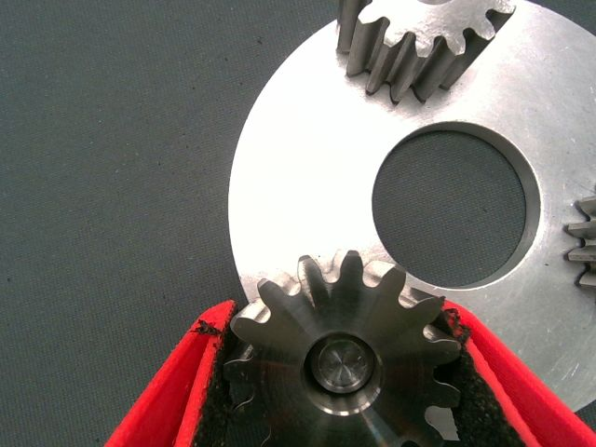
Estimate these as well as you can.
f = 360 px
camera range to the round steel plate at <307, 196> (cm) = 10.9
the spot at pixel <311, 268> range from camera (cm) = 7.6
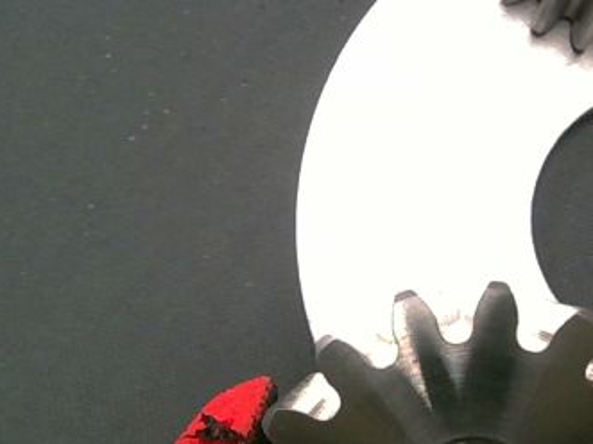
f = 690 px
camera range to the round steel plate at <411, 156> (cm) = 12.8
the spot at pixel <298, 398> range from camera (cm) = 7.6
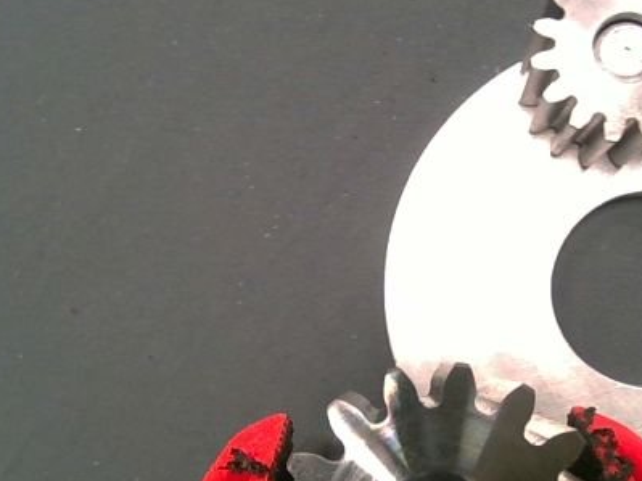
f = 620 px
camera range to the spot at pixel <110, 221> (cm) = 18.1
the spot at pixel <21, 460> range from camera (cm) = 17.5
